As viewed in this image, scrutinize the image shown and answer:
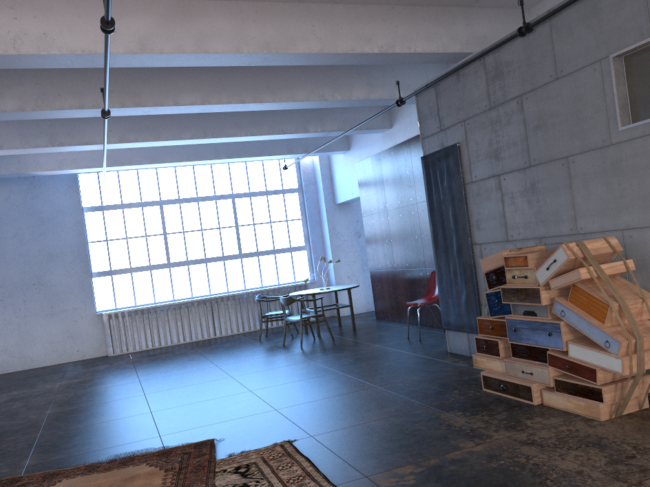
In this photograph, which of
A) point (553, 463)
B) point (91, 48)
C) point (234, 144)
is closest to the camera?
point (553, 463)

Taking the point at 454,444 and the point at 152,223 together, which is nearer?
the point at 454,444

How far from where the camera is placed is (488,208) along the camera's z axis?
21.5ft

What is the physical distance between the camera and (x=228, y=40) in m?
5.86

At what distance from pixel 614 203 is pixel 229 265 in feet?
31.1

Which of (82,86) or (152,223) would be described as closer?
(82,86)

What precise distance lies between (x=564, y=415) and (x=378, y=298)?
24.5ft

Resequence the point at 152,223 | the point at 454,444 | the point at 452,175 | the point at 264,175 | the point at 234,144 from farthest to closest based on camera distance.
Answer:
the point at 264,175 > the point at 152,223 > the point at 234,144 > the point at 452,175 > the point at 454,444

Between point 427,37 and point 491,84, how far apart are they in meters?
0.92

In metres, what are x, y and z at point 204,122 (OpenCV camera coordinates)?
(-1.88, -1.88, 9.58)

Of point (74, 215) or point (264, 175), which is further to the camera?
point (264, 175)

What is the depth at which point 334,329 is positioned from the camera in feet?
37.4

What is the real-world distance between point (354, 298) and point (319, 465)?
373 inches

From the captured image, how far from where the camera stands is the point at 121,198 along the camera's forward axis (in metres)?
12.6

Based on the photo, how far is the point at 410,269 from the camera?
1057 centimetres

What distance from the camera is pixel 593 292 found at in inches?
173

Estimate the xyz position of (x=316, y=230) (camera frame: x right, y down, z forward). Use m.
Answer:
(-0.19, -0.29, 13.87)

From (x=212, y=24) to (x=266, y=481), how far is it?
13.5 ft

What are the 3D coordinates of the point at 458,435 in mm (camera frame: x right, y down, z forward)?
(982, 1417, 4439)

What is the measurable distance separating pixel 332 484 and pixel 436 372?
3066 millimetres

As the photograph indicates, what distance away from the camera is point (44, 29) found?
5.32 meters

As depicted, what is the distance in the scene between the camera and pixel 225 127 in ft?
31.8

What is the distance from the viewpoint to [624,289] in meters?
4.47
